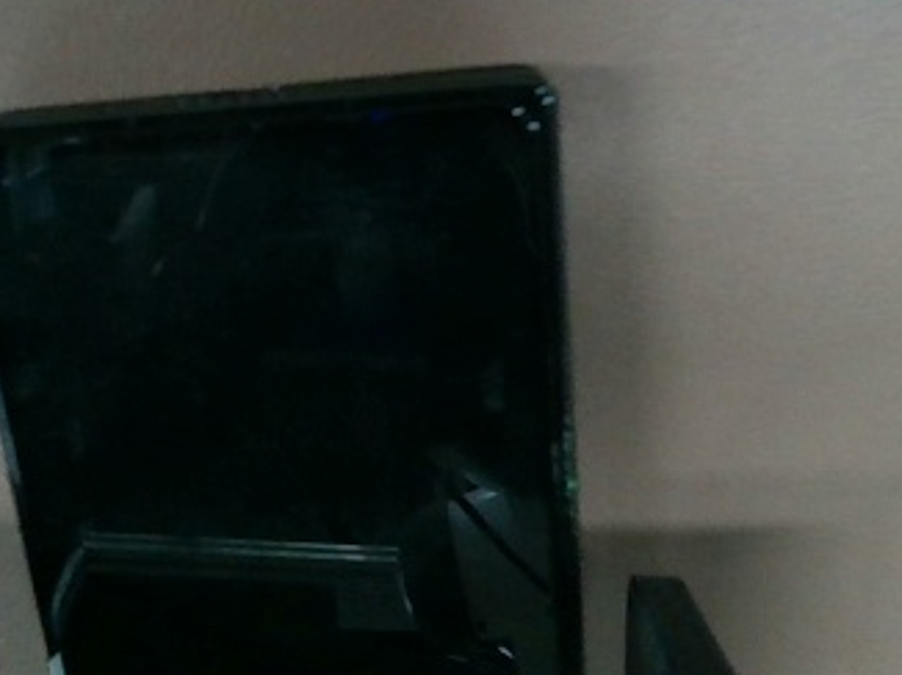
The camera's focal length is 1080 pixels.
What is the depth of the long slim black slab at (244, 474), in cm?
13.3
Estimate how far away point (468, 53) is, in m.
0.13
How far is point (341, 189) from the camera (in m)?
0.12
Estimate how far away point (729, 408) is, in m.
0.14
